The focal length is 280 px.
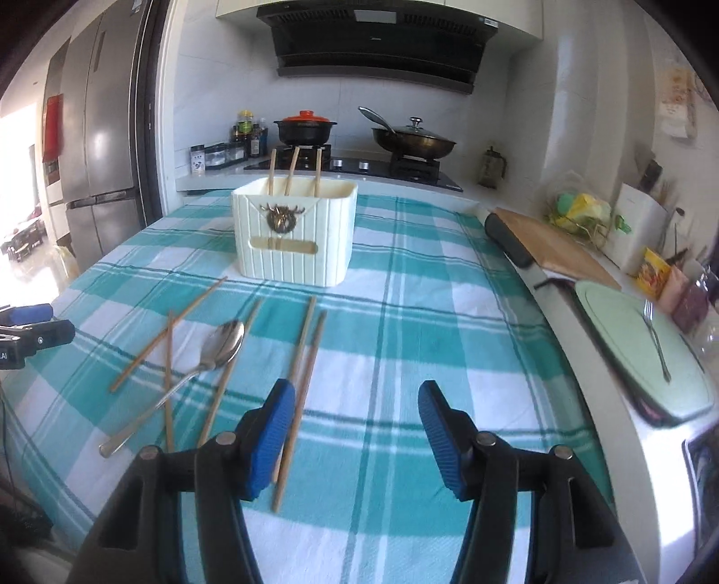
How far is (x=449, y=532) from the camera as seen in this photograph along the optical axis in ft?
0.467

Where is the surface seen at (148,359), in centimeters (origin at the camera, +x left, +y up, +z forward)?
(22.8, -5.3, 23.8)

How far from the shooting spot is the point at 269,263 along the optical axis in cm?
36.0

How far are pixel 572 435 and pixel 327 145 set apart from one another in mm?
1186

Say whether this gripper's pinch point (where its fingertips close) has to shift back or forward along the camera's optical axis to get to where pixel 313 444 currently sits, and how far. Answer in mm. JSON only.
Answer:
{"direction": "forward", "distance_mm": 70}

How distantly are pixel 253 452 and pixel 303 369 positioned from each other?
19.2 cm

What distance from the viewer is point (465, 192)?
2.609 feet

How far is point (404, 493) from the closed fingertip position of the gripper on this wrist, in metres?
0.113

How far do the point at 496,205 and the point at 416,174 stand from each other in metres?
0.317

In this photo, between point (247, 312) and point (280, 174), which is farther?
point (280, 174)

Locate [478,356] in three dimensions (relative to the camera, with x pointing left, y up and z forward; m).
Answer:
(-0.142, -0.052, 0.292)

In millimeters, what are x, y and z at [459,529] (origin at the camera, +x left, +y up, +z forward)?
(-76, -160, 143)

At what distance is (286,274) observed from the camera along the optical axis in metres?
0.368

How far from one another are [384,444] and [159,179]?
1023 mm

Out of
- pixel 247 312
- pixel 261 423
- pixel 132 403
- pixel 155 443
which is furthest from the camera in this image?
pixel 247 312

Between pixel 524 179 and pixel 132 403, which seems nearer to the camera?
pixel 132 403

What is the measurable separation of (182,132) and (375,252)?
88.5 centimetres

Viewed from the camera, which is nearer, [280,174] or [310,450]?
[310,450]

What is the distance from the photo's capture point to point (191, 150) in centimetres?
74.2

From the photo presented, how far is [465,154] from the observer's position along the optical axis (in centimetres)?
108.1

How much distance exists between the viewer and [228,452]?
0.066 m

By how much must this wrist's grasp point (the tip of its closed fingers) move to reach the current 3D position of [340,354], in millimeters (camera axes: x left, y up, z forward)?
(16, -8, 152)

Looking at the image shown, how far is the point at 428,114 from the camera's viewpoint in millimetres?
1002

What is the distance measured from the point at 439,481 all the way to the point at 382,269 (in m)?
0.316

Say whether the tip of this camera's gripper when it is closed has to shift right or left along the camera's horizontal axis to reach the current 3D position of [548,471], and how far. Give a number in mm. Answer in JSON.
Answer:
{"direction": "right", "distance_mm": 57}

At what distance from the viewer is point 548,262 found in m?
0.363

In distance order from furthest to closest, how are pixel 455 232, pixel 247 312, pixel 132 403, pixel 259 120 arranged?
pixel 259 120
pixel 455 232
pixel 247 312
pixel 132 403
